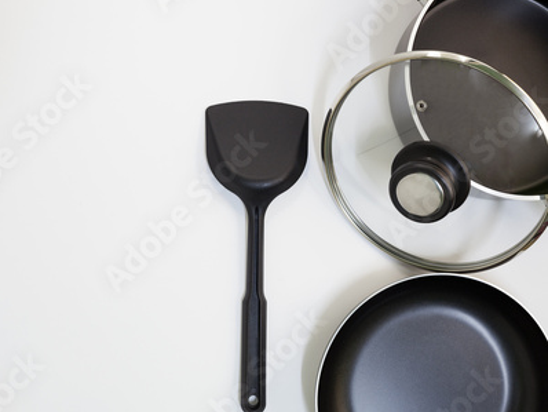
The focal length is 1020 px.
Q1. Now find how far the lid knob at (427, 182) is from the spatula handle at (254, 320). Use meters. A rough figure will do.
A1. 0.23 m.

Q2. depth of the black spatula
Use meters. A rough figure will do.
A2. 1.06 m.

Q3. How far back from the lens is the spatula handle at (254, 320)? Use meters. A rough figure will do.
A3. 1.05 m.

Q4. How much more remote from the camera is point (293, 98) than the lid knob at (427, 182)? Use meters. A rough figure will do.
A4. 0.15 m.

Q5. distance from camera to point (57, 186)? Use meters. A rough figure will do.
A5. 1.09 m.

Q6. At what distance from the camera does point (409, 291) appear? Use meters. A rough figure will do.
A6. 1.05 m.

